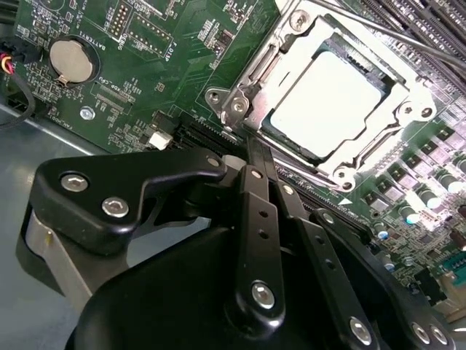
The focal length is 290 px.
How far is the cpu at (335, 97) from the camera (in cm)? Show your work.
True size ≈ 4.3 cm
Opposite edges: (299, 144), (357, 71)
Size in pixels = √((357 - 299)² + (144 - 71)²) = 93 px
Depth = focal length · true size / size in pixels = 290 · 4.3 / 93 = 13.4 cm
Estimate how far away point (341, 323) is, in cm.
6.3
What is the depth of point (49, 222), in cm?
7.0
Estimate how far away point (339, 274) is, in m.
0.080
